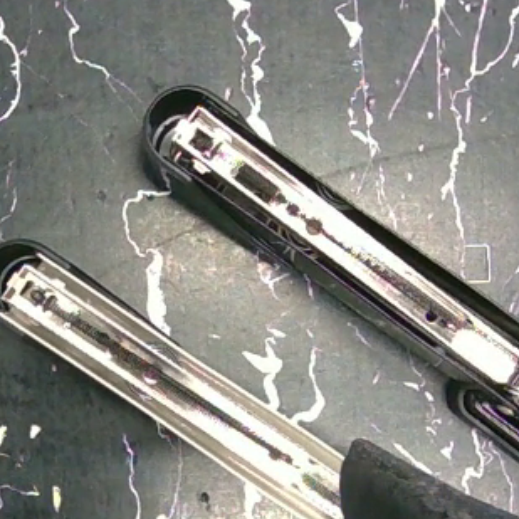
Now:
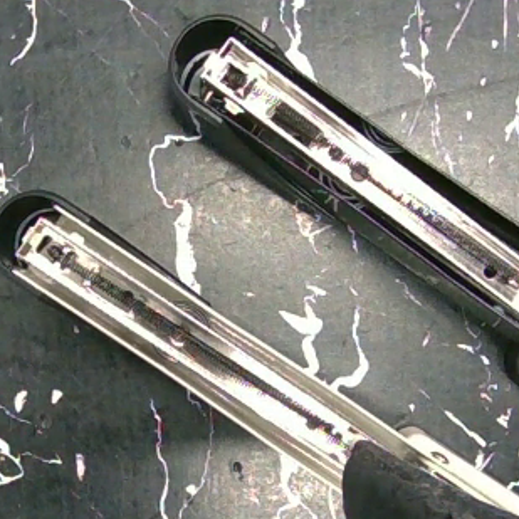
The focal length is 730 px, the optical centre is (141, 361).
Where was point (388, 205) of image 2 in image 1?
[340, 256]
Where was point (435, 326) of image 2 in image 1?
[384, 366]
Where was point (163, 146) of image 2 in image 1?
[136, 200]
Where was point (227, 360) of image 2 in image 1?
[196, 396]
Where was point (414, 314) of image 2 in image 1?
[364, 355]
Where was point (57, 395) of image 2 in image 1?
[36, 430]
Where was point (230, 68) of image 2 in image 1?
[198, 132]
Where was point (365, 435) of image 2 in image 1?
[322, 465]
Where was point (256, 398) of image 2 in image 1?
[223, 432]
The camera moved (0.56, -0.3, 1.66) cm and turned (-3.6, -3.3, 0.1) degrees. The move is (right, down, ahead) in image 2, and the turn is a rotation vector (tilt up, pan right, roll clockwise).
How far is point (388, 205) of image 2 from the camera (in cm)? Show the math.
In image 1: (340, 256)
Lens distortion: small
Without the rotation = (340, 256) rotated by (3.6, 3.3, -0.1) degrees = (388, 206)
Shift in y = 206 - 205 = 1 px, too small to triangulate
Depth ≈ 19.9 cm
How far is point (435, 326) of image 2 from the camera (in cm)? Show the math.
In image 1: (384, 366)
Lens distortion: small
Without the rotation = (384, 366) rotated by (3.6, 3.3, -0.1) degrees = (432, 319)
Shift in y = 319 - 326 = -7 px, too small to triangulate
Depth ≈ 22.7 cm
